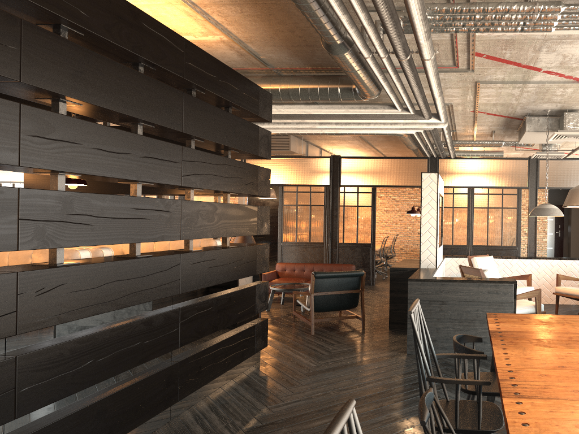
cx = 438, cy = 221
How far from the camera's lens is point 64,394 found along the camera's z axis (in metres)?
2.41

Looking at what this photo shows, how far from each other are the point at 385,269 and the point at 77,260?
36.2 ft

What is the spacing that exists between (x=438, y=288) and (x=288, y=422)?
2176 millimetres

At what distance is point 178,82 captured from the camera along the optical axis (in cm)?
348

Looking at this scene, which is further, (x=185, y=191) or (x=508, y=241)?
(x=508, y=241)

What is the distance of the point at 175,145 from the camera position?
3.28 meters

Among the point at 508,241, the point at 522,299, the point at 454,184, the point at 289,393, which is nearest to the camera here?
the point at 289,393

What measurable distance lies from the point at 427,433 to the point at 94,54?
2.63 meters

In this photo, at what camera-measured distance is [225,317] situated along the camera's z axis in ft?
13.2

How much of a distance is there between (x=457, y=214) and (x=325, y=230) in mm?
2980

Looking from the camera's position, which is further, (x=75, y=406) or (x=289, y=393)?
(x=289, y=393)

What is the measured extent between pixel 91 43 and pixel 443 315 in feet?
12.4

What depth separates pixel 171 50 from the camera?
322 centimetres

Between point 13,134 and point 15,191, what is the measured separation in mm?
257

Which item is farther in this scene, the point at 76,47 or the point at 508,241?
the point at 508,241

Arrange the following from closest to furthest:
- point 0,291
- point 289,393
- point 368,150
point 0,291, point 289,393, point 368,150

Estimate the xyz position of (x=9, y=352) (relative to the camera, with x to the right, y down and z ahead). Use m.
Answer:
(-1.98, 0.60, 2.18)

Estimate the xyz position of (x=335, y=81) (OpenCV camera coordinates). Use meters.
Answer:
(-1.10, -1.49, 4.99)

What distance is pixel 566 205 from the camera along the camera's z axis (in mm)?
2697

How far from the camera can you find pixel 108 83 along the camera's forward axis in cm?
267

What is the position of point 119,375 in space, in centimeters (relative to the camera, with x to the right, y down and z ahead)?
(-194, 94, 287)

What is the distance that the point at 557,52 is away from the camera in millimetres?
4517

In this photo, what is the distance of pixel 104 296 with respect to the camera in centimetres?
267
